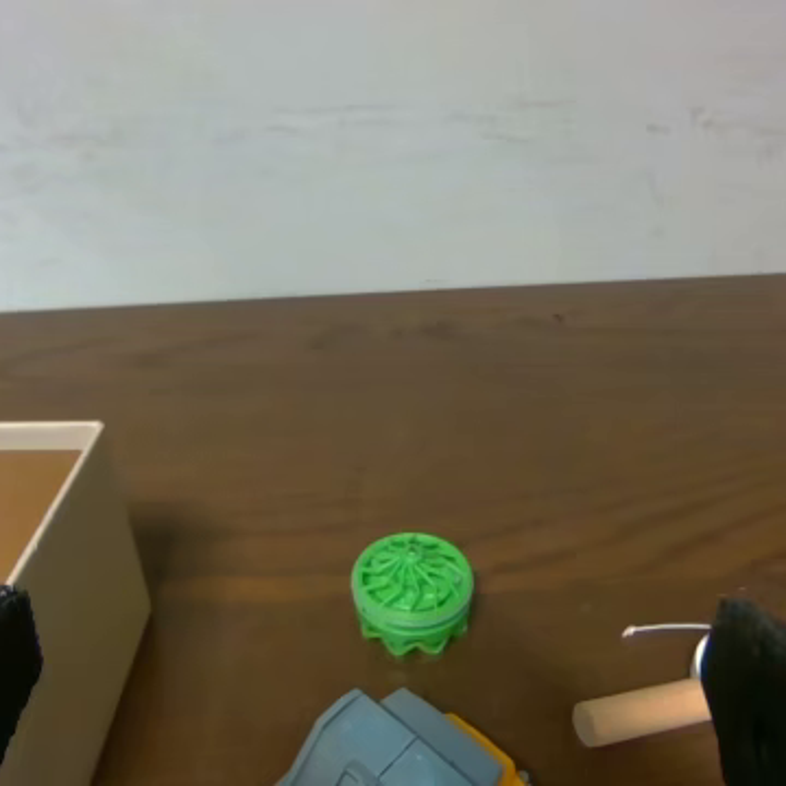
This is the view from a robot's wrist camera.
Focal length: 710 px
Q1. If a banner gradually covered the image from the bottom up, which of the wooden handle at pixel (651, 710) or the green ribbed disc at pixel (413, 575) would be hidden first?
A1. the wooden handle

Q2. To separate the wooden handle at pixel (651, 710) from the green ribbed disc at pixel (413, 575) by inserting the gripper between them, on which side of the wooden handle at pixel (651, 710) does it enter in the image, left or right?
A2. left

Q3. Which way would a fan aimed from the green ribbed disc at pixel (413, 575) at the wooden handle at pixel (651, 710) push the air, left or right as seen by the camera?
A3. right

